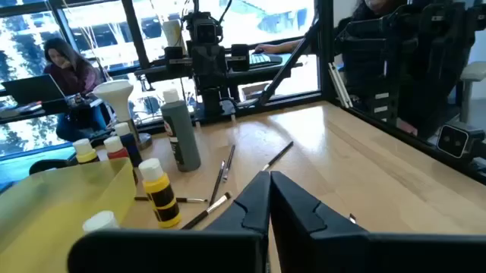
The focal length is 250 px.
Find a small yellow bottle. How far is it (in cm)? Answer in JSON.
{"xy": [157, 188], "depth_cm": 32.6}
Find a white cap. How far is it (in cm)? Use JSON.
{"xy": [149, 167], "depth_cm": 31.6}
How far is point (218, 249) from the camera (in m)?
0.036
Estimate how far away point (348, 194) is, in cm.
35.5
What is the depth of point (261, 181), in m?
0.092
